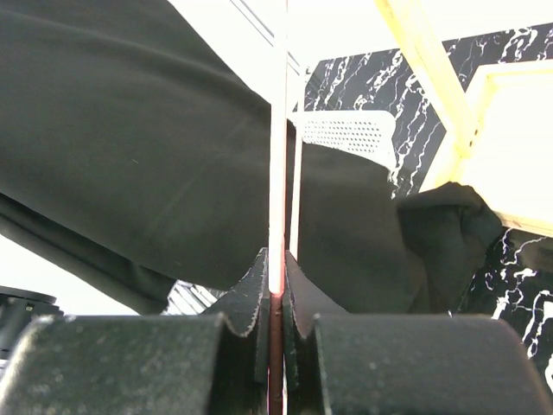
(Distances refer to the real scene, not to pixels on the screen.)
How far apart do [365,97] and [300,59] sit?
328mm

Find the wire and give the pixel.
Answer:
(277, 130)

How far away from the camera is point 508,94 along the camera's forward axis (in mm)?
532

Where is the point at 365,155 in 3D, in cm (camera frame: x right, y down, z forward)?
(17.2, -11.2, 67.8)

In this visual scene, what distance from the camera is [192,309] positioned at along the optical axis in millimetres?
855

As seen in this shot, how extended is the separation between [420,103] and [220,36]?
52.6 centimetres

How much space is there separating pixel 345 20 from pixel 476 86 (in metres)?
0.37

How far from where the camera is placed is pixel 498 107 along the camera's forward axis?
1.753 feet

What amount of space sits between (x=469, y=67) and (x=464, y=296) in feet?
1.38

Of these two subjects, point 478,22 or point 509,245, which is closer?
point 509,245

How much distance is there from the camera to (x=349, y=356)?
31 millimetres

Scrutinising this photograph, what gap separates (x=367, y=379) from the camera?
1.17 inches

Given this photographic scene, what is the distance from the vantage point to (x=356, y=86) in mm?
808

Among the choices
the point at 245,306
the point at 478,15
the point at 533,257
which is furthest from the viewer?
the point at 478,15

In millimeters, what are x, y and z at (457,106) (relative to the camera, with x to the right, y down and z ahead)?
(248, -146, 468)

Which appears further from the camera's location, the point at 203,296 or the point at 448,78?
the point at 203,296

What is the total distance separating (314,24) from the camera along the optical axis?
0.83 m

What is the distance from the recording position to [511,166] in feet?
1.59
